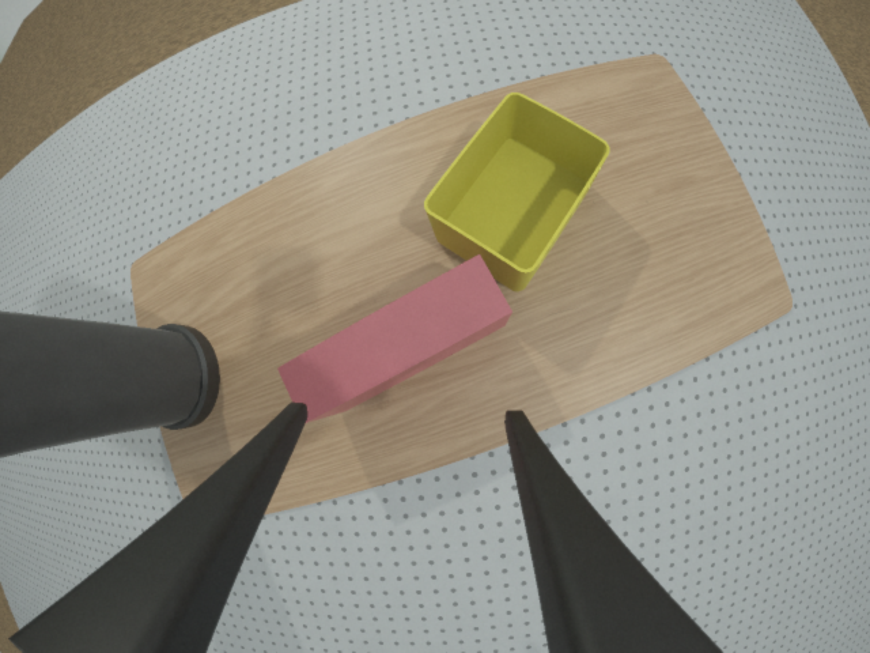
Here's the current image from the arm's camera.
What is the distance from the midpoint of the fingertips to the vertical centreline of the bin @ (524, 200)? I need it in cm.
~14 cm
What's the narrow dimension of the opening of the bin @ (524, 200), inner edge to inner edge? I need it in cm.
~7 cm
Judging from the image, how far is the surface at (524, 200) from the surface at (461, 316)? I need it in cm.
~13 cm
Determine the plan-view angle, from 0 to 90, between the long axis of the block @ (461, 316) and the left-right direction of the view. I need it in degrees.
~28°
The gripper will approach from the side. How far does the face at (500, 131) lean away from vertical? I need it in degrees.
~0°
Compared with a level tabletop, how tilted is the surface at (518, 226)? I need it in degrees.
~0°
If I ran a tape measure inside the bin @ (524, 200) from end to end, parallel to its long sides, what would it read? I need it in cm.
~10 cm
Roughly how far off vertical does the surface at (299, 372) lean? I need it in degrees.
~90°
